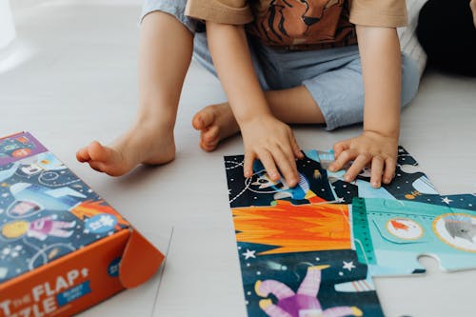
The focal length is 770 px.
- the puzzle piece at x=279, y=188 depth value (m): 1.060
